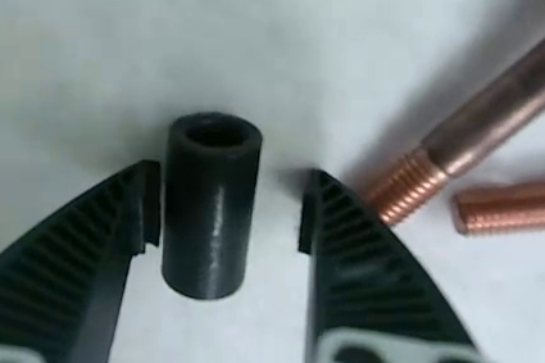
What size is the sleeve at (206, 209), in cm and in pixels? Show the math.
Physical size ~ 4.3 cm
Endpoints: (195, 298), (218, 113)
Apparent size = sqrt((218 - 195)**2 + (298 - 113)**2) = 186 px
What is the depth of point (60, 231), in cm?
10.6
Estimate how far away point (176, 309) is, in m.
0.153
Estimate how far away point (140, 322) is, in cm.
15.5
